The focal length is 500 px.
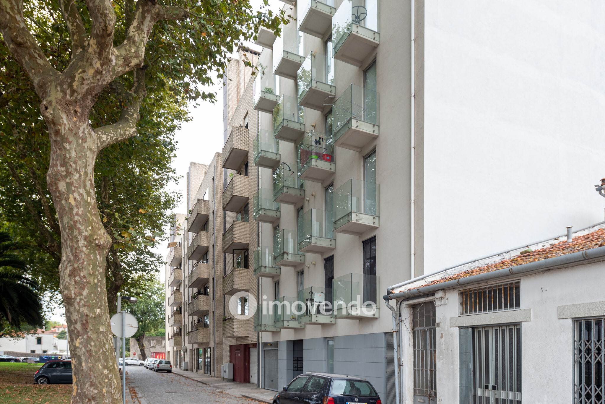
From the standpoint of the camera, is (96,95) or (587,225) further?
(587,225)

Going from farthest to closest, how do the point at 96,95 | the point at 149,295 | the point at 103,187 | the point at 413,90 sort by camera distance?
the point at 149,295 → the point at 103,187 → the point at 413,90 → the point at 96,95

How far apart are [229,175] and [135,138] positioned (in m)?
13.2

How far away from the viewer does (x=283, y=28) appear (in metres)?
23.9

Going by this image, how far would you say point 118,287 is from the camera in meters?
26.9

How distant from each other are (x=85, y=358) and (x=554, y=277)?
26.0 ft

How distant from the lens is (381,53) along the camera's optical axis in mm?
15656

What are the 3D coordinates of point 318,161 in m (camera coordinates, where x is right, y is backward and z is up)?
(0.59, -18.09, 1.47)

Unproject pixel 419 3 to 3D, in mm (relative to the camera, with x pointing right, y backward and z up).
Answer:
(3311, -14102, 5604)

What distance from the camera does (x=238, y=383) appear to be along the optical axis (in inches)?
1174

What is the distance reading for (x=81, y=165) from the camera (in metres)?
9.20

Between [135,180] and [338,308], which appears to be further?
[135,180]

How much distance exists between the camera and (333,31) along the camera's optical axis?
16.7 metres

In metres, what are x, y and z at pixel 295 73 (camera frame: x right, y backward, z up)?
(-0.30, -22.59, 5.81)

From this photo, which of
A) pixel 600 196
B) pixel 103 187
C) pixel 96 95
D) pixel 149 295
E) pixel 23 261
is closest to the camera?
pixel 96 95

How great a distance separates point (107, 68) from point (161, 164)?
13249 millimetres

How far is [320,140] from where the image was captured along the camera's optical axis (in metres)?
18.6

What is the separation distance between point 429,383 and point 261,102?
16.3 m

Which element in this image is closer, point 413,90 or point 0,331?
point 413,90

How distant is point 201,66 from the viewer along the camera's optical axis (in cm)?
1471

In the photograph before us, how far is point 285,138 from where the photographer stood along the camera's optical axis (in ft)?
71.4

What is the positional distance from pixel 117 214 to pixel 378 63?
9.07 metres

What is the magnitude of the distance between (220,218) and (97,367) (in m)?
29.7
